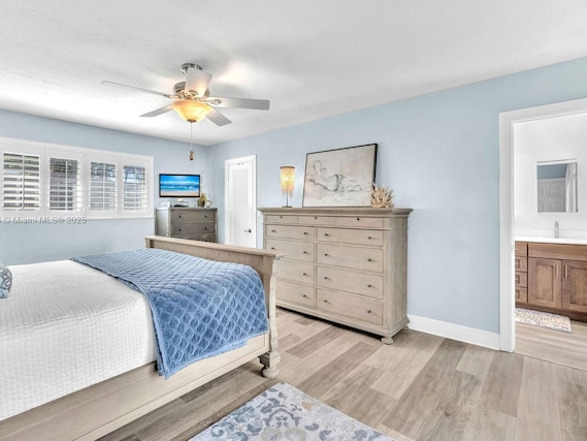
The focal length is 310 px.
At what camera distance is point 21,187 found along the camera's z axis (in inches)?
150

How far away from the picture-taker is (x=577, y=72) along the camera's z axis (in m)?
2.57

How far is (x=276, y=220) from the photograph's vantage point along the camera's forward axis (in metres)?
3.94

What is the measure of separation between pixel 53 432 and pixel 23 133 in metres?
3.90

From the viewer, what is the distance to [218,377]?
7.44 ft

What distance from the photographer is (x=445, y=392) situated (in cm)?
220

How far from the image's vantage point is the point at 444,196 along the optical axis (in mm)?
3201

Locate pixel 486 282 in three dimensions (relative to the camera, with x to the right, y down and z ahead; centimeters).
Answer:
(182, 59, 298)

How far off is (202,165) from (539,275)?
211 inches

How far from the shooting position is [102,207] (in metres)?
4.52

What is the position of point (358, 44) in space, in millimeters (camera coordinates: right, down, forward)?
(479, -1303, 2304)

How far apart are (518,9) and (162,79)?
2721 millimetres

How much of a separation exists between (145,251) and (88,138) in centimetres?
231

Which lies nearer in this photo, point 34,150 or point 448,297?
point 448,297

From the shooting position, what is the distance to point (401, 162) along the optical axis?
348 centimetres

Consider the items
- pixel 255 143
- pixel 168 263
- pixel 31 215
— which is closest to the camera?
pixel 168 263

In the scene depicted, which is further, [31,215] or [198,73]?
[31,215]

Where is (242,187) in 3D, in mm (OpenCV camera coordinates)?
(-874, -566, 5251)

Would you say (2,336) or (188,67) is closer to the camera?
(2,336)

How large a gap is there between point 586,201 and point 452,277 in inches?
87.6

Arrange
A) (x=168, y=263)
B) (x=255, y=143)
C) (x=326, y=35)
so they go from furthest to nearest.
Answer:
(x=255, y=143), (x=168, y=263), (x=326, y=35)

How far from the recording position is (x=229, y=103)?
8.70ft

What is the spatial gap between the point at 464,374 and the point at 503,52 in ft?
8.28
